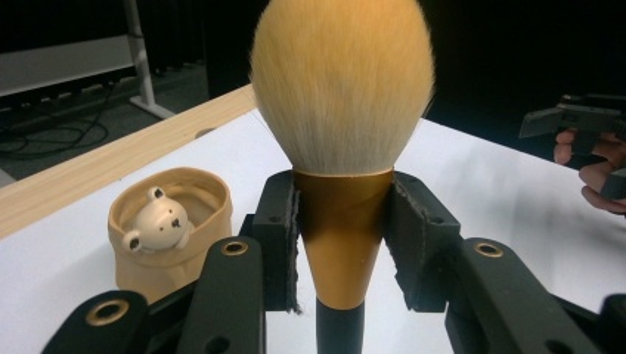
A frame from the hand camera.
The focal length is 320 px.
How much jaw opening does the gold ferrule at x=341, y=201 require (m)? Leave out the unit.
0.022

